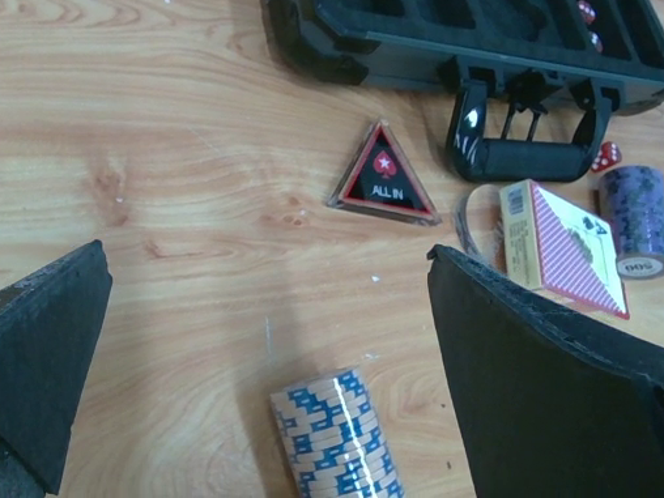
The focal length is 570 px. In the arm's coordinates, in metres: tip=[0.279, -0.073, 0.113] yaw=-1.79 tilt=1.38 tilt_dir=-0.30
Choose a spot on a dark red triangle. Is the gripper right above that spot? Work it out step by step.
Dark red triangle: pixel (379, 190)
Where the gripper would land: (166, 335)
Error right in the image ~ 0.108 m
Error up in the image ~ 0.087 m
Image right, in the arm's axes = (cos(yaw), sin(yaw)) = (cos(-1.79), sin(-1.79)) = (-0.217, -0.976)
Image up, in the arm's axes = (-sin(yaw), cos(yaw)) = (0.976, -0.217)
Move = error right * image right + error up * image up = 0.108 * (-0.217, -0.976) + 0.087 * (0.976, -0.217) = (0.061, -0.124) m
Goal = tip + move = (0.279, -0.073) + (0.061, -0.124) = (0.340, -0.197) m
Length of the move = sqrt(0.061**2 + (-0.124)**2) = 0.138 m
Lined up (within 0.02 m)? 0.138 >= 0.02, so no
